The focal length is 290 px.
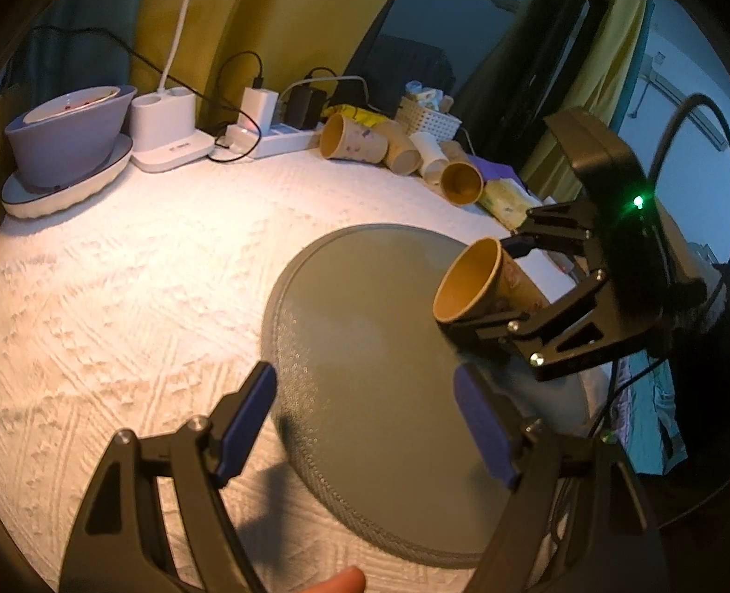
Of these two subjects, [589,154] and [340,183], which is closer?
[589,154]

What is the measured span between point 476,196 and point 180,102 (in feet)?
1.432

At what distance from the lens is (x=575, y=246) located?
0.514 ft

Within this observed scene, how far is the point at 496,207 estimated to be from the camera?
435 millimetres

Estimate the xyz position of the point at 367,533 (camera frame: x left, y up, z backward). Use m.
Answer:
(-0.001, -0.113, -0.101)

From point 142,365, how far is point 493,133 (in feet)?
4.145

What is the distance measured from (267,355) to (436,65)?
2.712 feet

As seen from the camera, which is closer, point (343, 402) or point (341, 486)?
point (341, 486)

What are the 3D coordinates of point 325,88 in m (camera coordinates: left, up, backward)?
(0.067, 0.349, -0.384)

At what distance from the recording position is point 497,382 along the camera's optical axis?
19.6 cm

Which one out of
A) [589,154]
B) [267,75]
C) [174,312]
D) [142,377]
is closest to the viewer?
[589,154]

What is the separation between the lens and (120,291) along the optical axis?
0.434 ft

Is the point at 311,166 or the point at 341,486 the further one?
the point at 311,166

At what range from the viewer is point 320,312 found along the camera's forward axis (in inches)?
7.32

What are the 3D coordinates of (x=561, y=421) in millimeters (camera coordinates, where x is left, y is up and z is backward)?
(-173, -110, -189)

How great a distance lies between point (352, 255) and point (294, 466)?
0.171m

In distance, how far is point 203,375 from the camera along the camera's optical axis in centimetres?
12.8

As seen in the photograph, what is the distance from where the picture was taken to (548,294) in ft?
1.124

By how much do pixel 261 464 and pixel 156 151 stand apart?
0.334 m

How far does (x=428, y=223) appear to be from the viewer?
0.343 meters

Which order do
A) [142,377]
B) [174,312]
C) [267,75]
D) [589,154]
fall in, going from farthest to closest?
[267,75] > [174,312] > [142,377] > [589,154]

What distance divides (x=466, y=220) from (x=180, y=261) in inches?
14.71

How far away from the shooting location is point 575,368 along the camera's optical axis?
0.115 meters
